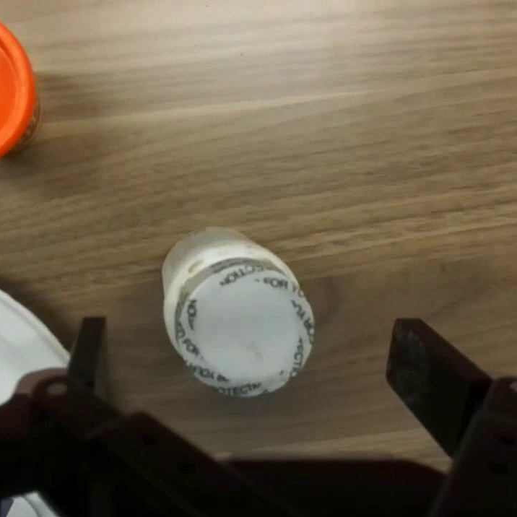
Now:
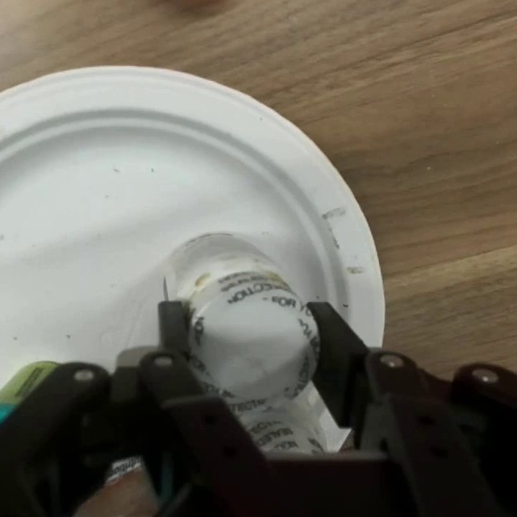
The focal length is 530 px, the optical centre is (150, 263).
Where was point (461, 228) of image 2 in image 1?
[214, 423]
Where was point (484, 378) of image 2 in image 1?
on the gripper
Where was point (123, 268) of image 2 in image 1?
out of view
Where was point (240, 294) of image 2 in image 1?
moved
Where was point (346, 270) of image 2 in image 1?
hidden
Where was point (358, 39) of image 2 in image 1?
[122, 245]
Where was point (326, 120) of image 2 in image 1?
[91, 309]
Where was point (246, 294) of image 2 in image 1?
moved
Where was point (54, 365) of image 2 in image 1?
out of view
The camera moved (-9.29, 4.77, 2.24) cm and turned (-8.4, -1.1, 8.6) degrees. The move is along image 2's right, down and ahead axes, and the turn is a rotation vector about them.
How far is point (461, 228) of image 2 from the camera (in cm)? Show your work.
Match in image 1: (214, 423)
Lens distortion: small
Corrected for the turn = (214, 423) rotated by (8.4, 1.1, -8.6) degrees = (239, 330)
Shift in x = 239 - 461 = -222 px
Pixels from centre = 239 - 150 = 89 px
Depth = (focal length * move right - pixels from centre * move ahead) / shift = (530 * (-9.29) - 89 * 2.24) / (-222) = (-4923.7 - 199.36) / (-222) = -5123.06 / (-222) = 23.1 cm
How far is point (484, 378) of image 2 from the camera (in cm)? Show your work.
Match in image 1: it moves with the camera, so can't triangulate
Depth by eye ≈ 11.7 cm
